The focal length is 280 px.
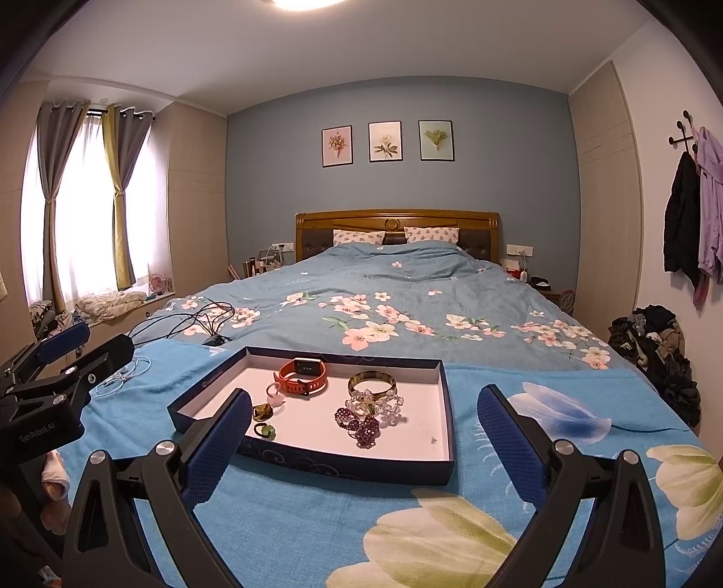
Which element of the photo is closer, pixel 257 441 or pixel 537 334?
pixel 257 441

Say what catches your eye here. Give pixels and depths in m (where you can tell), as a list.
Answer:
- orange watch (303,375)
- pink charm (275,398): 0.317 m
- bangle (371,382)
- shallow navy box (445,398): 0.289 m

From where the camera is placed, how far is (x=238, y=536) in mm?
142

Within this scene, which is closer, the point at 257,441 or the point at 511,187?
the point at 257,441

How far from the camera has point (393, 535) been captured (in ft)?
0.50

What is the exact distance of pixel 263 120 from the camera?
2.28 metres

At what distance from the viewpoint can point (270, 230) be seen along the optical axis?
262.6 centimetres

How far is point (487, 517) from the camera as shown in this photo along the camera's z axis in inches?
6.14

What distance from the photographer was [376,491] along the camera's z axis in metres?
0.20

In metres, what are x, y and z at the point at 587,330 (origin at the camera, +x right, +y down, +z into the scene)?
(0.753, 0.057, 0.705)

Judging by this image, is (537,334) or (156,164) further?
(156,164)

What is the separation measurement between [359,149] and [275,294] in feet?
5.78

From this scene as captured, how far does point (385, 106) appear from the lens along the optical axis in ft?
6.57

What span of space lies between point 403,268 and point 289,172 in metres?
1.59

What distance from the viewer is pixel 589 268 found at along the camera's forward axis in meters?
1.79

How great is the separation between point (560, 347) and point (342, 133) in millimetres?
2451

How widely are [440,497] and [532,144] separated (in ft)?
8.87

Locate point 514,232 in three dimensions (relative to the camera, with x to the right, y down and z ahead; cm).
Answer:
(130.6, -70.0, 207.7)
